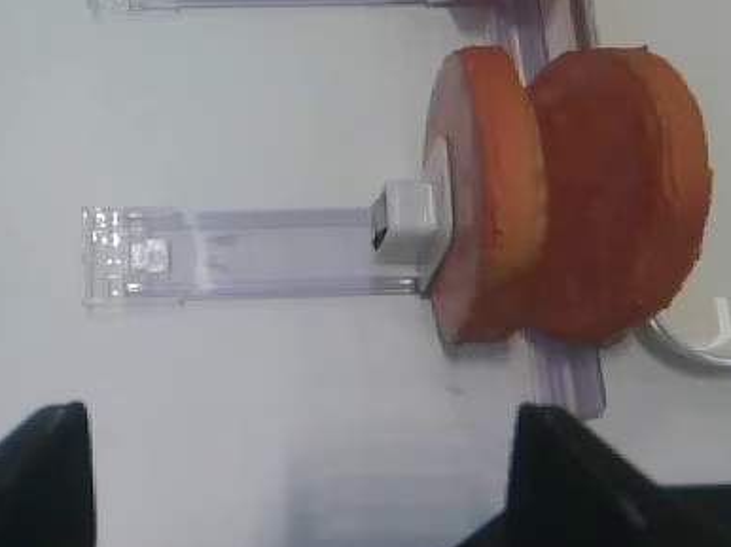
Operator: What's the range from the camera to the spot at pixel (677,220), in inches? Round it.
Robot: 11 inches.
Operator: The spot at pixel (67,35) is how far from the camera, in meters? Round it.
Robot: 0.37 meters.
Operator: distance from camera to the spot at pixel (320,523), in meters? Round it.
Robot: 0.32 meters.
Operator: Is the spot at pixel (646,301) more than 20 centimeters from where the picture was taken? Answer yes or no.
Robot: Yes.
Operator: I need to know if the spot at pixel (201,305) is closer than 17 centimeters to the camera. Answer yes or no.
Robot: No.
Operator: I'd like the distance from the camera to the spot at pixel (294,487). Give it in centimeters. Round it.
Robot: 33 centimeters.
